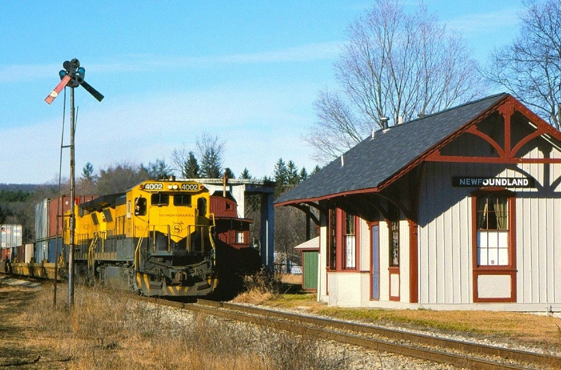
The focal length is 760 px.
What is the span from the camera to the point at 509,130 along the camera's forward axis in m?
19.5

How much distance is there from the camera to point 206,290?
23139mm

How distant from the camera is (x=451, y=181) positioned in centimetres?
2041

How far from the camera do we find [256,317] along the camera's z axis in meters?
18.1

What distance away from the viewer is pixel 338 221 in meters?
24.0

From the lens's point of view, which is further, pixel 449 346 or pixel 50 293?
pixel 50 293

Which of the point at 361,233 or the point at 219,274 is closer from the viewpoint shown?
the point at 361,233

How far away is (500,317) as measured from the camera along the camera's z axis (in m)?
18.2

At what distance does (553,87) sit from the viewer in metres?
41.5

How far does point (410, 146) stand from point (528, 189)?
3.45 m

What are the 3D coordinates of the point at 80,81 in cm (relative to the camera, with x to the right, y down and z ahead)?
(-527, -272, 2013)

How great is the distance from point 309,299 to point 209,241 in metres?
5.06

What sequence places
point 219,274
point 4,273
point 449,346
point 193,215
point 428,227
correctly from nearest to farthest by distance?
1. point 449,346
2. point 428,227
3. point 193,215
4. point 219,274
5. point 4,273

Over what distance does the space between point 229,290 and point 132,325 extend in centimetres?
1216

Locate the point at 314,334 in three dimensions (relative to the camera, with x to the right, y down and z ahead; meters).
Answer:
(0.68, 2.98, 15.08)

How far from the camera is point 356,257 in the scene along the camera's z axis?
23197 mm

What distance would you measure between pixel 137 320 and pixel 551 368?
9.95 meters

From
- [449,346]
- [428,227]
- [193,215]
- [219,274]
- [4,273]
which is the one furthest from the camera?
[4,273]

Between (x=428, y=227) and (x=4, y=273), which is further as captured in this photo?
(x=4, y=273)

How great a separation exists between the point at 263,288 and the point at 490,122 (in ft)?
35.5

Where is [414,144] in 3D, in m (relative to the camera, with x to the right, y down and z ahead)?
(3.81, -1.15, 21.53)

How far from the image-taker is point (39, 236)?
4370 cm

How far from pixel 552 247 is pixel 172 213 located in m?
11.2
